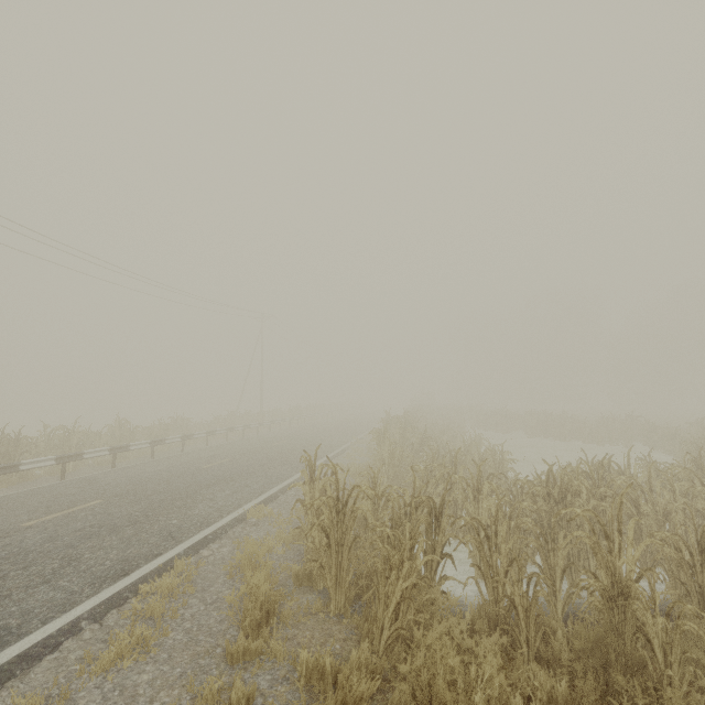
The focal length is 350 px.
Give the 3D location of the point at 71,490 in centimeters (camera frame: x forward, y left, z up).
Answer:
(987, 788, -387)

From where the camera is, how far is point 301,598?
502cm

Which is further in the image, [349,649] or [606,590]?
[349,649]

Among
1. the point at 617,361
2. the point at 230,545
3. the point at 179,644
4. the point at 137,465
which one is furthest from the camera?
the point at 617,361

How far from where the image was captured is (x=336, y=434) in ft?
77.4

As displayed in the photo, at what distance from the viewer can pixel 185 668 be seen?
3750mm

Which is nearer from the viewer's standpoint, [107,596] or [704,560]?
[704,560]

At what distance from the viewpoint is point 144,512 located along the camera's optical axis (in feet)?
26.1

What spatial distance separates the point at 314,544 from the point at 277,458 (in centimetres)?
986

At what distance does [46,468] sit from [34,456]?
1309 millimetres

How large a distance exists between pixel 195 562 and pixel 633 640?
6.15m

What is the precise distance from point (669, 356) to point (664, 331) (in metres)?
3.94

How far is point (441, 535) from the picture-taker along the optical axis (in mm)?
4801

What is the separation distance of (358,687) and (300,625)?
1630mm

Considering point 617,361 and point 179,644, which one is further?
point 617,361

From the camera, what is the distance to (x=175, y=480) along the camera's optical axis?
10820 millimetres

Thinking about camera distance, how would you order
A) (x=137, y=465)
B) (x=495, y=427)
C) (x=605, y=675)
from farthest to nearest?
(x=495, y=427), (x=137, y=465), (x=605, y=675)

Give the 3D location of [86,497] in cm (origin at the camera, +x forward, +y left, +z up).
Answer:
(912, 688, -375)

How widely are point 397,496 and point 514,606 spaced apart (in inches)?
75.6
